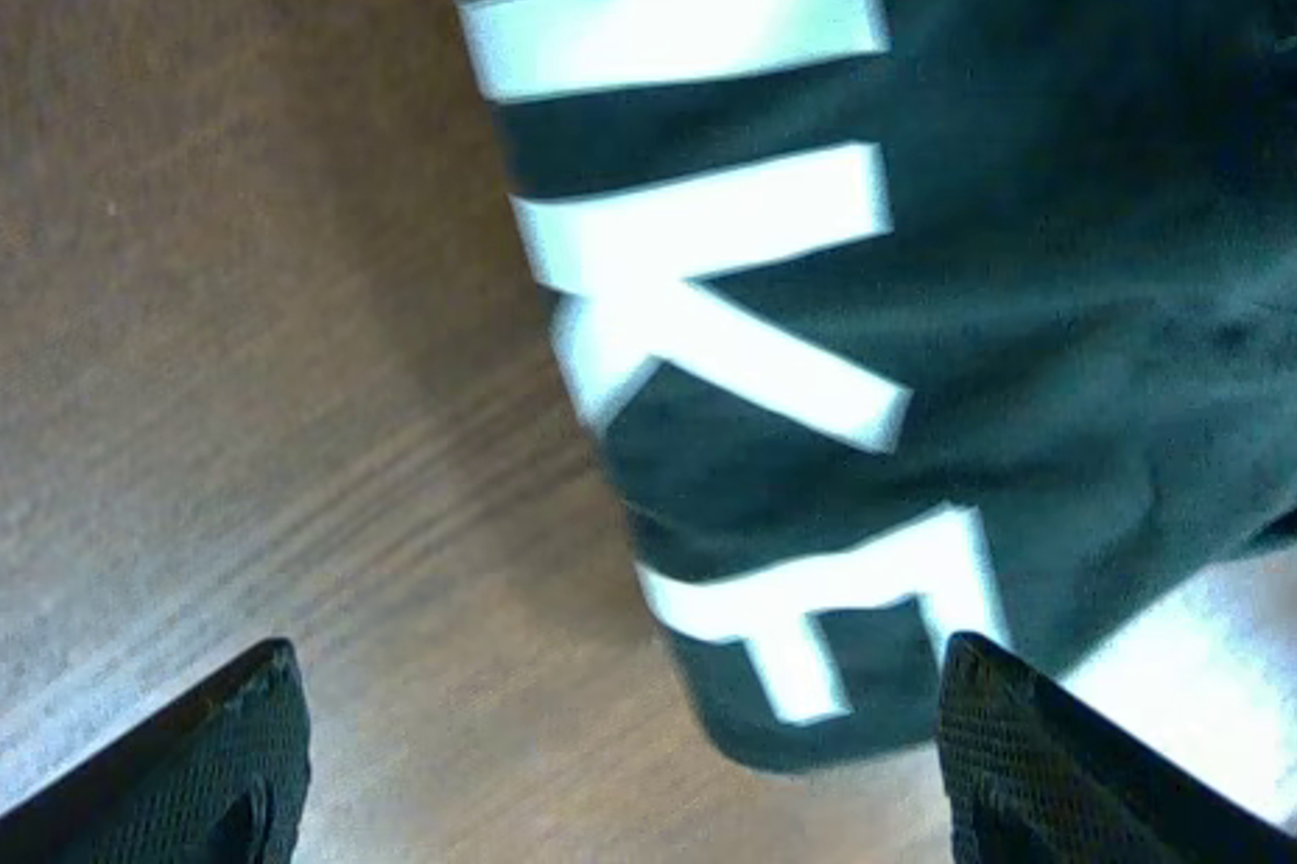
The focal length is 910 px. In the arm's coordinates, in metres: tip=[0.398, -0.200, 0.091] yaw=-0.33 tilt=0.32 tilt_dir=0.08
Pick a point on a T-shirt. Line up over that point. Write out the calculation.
T-shirt: at (1094, 233)
Going straight down, the gripper lands at: (483, 371)
Error right in the image: about 0.134 m
Error up in the image: about 0.026 m
Image right, in the arm's axes = (cos(yaw), sin(yaw)) = (cos(-0.33), sin(-0.33)) = (0.946, -0.324)
Image up, in the arm's axes = (-sin(yaw), cos(yaw)) = (0.324, 0.946)
Move = error right * image right + error up * image up = 0.134 * (0.946, -0.324) + 0.026 * (0.324, 0.946) = (0.135, -0.019) m
Goal = tip + move = (0.398, -0.200) + (0.135, -0.019) = (0.533, -0.219) m
Length of the move = sqrt(0.135^2 + (-0.019)^2) = 0.136 m
Lined up before the move (within 0.02 m)? 0.136 >= 0.02, so no
